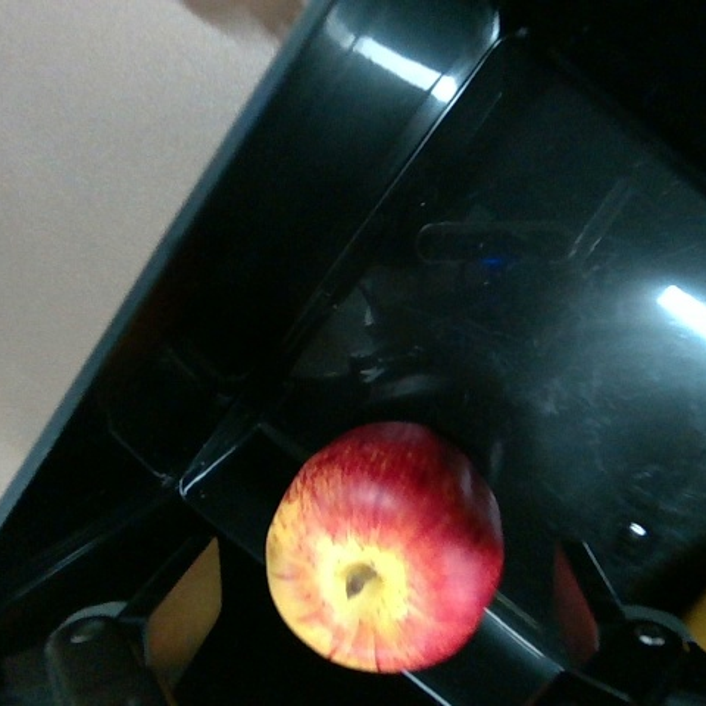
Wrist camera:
[request] What distance is the apple from the robot's fingertips? Report lengths in cm. Use a full sentence.
[reply] The distance separating the apple from the fingertips is 1.5 centimeters.
